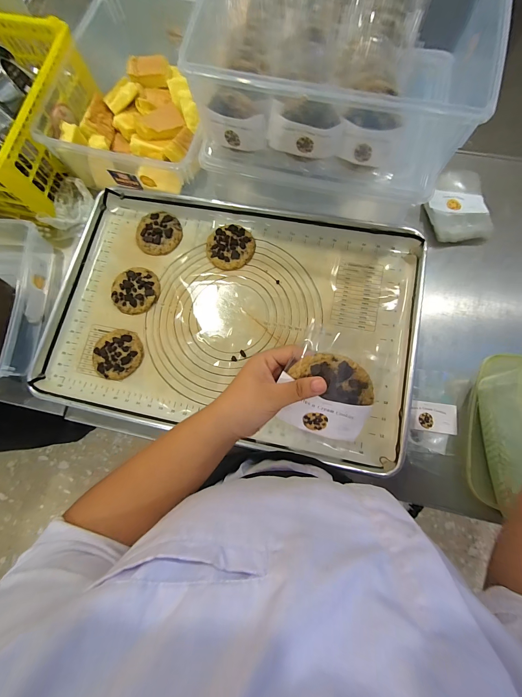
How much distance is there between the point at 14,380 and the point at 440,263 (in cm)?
81.2

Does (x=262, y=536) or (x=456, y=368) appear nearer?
(x=262, y=536)

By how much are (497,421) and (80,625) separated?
0.51 m

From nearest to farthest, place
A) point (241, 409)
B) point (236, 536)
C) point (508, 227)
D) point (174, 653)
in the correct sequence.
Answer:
1. point (174, 653)
2. point (236, 536)
3. point (241, 409)
4. point (508, 227)

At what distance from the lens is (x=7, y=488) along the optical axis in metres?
1.16

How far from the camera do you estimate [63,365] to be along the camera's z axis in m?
0.49

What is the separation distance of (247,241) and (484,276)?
1.444ft

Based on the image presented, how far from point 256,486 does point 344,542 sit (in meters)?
0.08

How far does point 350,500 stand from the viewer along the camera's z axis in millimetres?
236

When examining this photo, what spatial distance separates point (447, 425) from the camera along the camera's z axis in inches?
18.17

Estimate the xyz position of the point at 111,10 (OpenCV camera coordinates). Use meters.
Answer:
(-0.292, -0.660, 0.562)

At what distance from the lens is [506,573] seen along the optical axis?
0.853 feet

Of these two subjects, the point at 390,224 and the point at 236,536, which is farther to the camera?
the point at 390,224

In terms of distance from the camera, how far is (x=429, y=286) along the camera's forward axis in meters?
0.52

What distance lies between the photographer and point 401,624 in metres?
0.15

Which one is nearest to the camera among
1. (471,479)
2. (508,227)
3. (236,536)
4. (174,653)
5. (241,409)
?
(174,653)

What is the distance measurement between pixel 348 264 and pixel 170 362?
0.35 meters

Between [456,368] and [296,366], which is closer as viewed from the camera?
[296,366]

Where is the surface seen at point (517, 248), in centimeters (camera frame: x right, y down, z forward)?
(47.2, -18.4, 51.8)

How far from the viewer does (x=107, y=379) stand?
0.48 m

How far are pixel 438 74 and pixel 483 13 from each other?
0.09 metres

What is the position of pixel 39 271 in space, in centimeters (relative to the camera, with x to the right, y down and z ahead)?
(-40.3, -14.0, 52.8)

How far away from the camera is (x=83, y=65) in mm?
561
